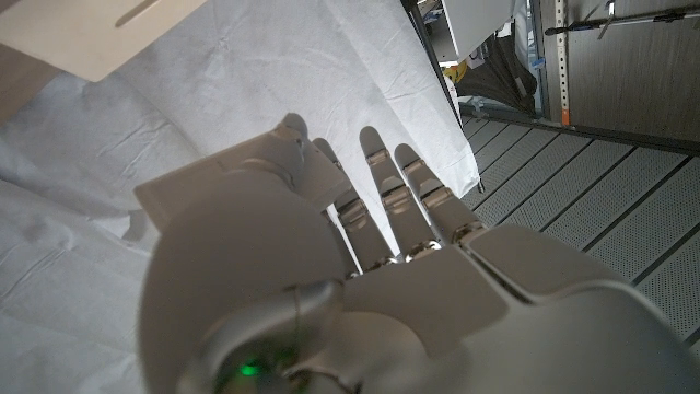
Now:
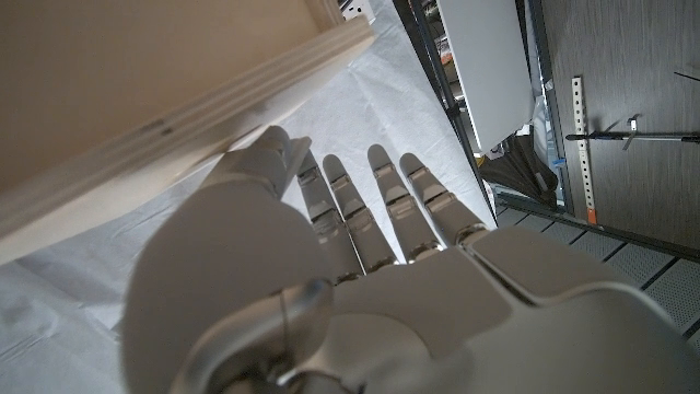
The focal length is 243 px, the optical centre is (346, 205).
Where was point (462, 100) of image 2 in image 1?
[438, 0]
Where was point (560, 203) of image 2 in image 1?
[538, 107]
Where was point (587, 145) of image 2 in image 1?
[566, 39]
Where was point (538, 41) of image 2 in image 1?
out of view
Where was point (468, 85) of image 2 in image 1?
out of view
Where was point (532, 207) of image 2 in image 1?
[512, 117]
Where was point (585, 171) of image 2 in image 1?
[562, 69]
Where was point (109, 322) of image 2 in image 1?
[118, 232]
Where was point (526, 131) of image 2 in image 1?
[508, 31]
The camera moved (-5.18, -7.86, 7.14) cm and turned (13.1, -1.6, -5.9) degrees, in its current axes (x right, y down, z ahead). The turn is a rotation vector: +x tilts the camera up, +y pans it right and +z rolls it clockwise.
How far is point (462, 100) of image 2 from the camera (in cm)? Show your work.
Same point in image 1: (438, 0)
Lens distortion: small, but non-square pixels can throw off triangulation
Depth ≈ 145.9 cm
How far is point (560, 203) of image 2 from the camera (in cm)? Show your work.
Same point in image 1: (538, 107)
Lens distortion: small, but non-square pixels can throw off triangulation
Depth ≈ 174.7 cm
